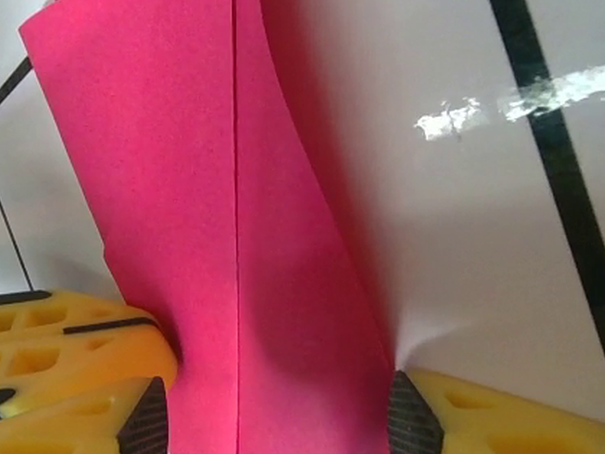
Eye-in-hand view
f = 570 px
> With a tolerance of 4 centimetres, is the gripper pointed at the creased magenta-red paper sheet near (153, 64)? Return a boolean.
False
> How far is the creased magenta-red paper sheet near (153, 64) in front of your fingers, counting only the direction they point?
Looks like 1.8 inches.
